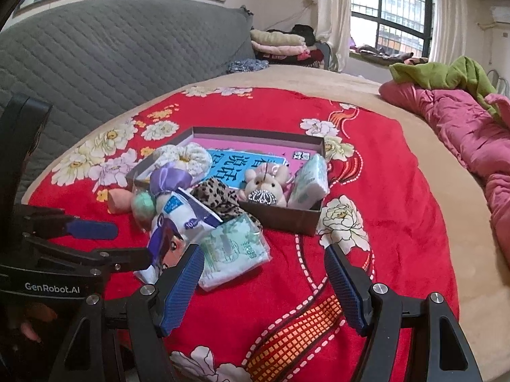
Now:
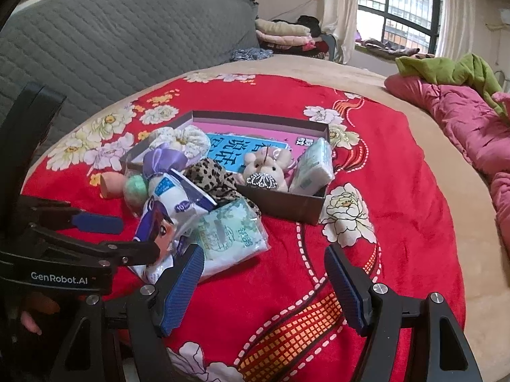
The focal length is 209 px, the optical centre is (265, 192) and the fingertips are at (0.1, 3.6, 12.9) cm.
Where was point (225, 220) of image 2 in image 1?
[230, 234]
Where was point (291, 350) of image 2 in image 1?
[293, 350]
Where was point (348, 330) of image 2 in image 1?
[346, 331]
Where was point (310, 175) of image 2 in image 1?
[306, 190]
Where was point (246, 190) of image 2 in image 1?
[248, 206]
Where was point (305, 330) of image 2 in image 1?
[305, 331]
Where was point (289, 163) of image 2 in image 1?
[287, 178]
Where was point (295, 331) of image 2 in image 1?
[296, 333]
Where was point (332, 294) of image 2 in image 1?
[329, 298]
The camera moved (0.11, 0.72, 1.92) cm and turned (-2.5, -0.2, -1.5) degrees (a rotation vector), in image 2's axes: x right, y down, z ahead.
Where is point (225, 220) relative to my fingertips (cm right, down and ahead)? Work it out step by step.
In image 1: (230, 234)
Lens distortion: small
Corrected for the turn = (230, 234) rotated by (2.5, 0.2, 1.5) degrees = (230, 224)
Disparity in x = 230 - 225 = 5 px, too small to triangulate
Depth: about 18.7 cm
Right of the camera = (x - centre x) * depth / focal length = (225 - 265) * 18.7 / 209 = -3.6 cm
Down from the camera = (y - centre y) * depth / focal length = (220 - 192) * 18.7 / 209 = 2.5 cm
Offset = (right, down, depth) - fingertips = (-3.6, 2.5, 18.7) - (0.1, 3.6, 12.9) = (-3.7, -1.1, 5.8) cm
Between the fingers? no
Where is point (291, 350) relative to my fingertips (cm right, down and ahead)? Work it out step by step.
In image 1: (293, 350)
Lens distortion: too large to triangulate
Depth: about 12.7 cm
Right of the camera: about 2.0 cm
Down from the camera: about 12.3 cm
Offset = (right, down, depth) - fingertips = (2.0, 12.3, 12.7) - (0.1, 3.6, 12.9) = (1.9, 8.7, -0.2) cm
Between the fingers? no
